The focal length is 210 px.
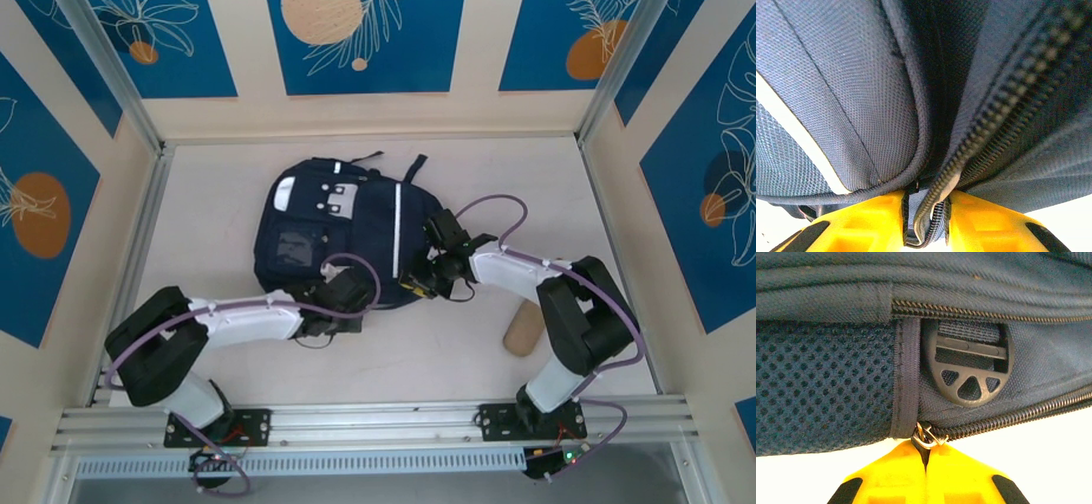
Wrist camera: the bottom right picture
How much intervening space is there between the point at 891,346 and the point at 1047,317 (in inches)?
2.85

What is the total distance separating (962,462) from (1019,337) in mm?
62

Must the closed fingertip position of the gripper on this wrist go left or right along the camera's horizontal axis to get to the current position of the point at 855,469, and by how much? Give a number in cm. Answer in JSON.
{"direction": "left", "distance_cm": 3.7}

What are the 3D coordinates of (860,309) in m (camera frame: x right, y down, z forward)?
(-0.022, -0.023, 0.071)

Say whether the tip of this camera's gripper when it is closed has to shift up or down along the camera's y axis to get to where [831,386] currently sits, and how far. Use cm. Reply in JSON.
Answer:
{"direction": "up", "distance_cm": 3.1}

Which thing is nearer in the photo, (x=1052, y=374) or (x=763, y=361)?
(x=763, y=361)

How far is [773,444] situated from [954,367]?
7.7 cm

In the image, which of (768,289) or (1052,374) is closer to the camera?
(768,289)

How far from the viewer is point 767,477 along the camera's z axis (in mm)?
98

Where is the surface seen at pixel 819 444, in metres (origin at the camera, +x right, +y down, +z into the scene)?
(-0.043, 0.027, 0.083)

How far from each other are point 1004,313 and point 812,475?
117 mm

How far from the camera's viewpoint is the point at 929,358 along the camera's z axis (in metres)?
0.08

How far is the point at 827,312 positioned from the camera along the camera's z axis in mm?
72

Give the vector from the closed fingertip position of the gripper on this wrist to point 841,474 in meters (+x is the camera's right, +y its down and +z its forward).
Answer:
(-0.044, 0.015, 0.010)

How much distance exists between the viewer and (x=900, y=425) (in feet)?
0.28

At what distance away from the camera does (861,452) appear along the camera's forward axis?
10.6 cm

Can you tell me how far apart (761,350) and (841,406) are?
0.114 feet

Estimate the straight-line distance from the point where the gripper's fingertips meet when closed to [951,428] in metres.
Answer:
0.01

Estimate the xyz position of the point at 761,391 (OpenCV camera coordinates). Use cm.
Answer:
(-6.0, 0.5, 7.5)

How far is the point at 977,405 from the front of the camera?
0.09m

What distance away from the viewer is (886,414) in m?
0.09

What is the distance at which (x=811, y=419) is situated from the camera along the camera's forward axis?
8.1 centimetres

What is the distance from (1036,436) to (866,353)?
110 millimetres

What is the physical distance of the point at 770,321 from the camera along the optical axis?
7.6 cm

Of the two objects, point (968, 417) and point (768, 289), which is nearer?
point (768, 289)
